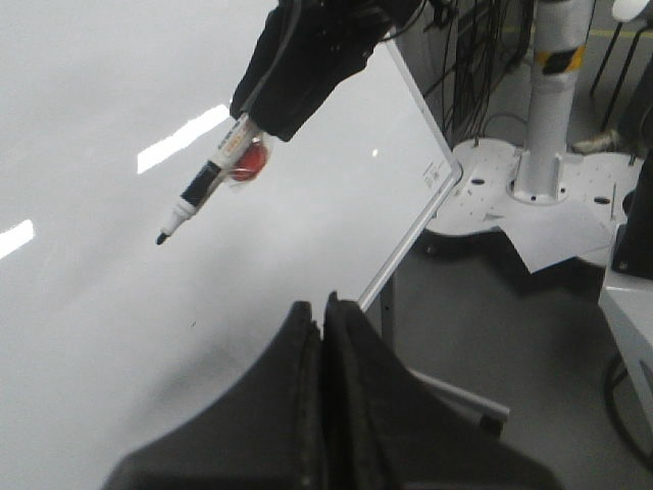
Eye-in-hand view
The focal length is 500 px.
i need the depth for the spot at pixel (58,109)
A) 1560 millimetres
B) 405 millimetres
C) 795 millimetres
B)
i need the depth for the spot at pixel (238,304)
A) 994 millimetres
B) 233 millimetres
C) 2054 millimetres
D) 481 millimetres
D)
i need the depth for the spot at pixel (51,71)
A) 232 millimetres
B) 407 millimetres
C) 715 millimetres
B)
i need the depth for the spot at pixel (286,275)
A) 527 millimetres
B) 269 millimetres
A)
i need the depth for the spot at pixel (428,312)
A) 1704 millimetres
B) 840 millimetres
A)
i need the depth for the spot at pixel (472,317)
A) 1663 millimetres
B) 2919 millimetres
C) 540 millimetres
D) 947 millimetres
A)
please estimate depth for the spot at pixel (23,108)
A) 388 millimetres
B) 178 millimetres
A)
